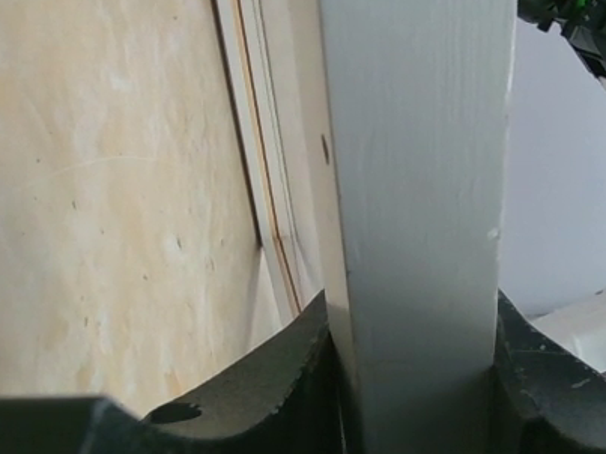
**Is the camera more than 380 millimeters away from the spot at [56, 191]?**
No.

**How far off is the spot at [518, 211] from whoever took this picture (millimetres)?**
I'd estimate 815 millimeters.

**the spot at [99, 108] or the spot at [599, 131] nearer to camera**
Should be the spot at [99, 108].

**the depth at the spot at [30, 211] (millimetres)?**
Roughly 150 millimeters.

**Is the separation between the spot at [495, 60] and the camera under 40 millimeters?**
No.

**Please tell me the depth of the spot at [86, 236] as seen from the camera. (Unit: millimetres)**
It's about 178 millimeters away.

